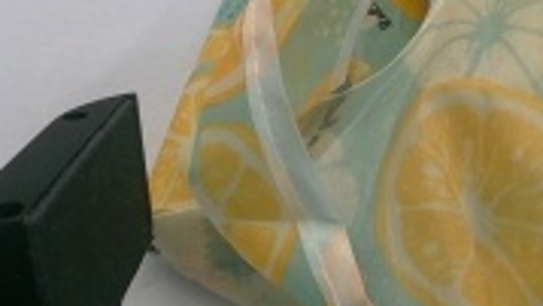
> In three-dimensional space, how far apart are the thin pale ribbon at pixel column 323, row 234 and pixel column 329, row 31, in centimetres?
Approx. 4.3cm
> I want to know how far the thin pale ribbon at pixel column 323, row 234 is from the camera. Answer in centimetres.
Approx. 11.9cm
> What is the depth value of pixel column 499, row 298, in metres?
Approx. 0.120m
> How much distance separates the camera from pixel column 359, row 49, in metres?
Approx. 0.157m
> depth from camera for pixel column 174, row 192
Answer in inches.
Approx. 6.0in
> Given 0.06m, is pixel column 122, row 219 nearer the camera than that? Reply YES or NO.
NO
